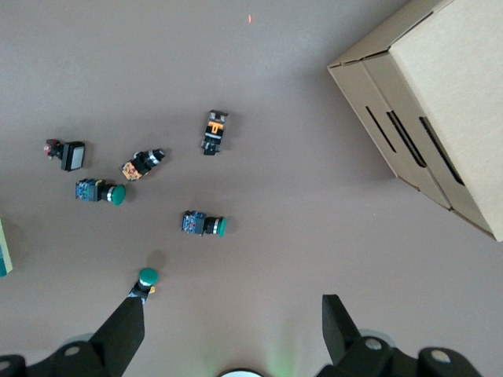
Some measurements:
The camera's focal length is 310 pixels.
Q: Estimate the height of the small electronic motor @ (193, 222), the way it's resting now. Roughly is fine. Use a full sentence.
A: In this pose, the height of the small electronic motor @ (193, 222) is 29mm.
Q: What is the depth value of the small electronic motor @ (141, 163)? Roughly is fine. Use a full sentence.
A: The depth of the small electronic motor @ (141, 163) is 533mm.
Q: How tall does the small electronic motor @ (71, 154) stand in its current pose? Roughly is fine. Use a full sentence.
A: The small electronic motor @ (71, 154) stands 34mm high.
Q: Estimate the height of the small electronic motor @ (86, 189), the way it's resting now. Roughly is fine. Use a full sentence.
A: As it sits, the small electronic motor @ (86, 189) is 33mm tall.
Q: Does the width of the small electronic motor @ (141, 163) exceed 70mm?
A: No.
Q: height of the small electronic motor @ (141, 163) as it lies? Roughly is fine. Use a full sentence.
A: The small electronic motor @ (141, 163) rises 27mm from the table.
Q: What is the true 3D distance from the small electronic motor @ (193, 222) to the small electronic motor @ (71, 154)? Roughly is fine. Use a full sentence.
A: The segment joining the small electronic motor @ (193, 222) and the small electronic motor @ (71, 154) has a length of 242mm.
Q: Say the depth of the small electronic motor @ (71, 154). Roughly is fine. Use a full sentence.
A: From where the picture was taken, the small electronic motor @ (71, 154) is about 522mm away.
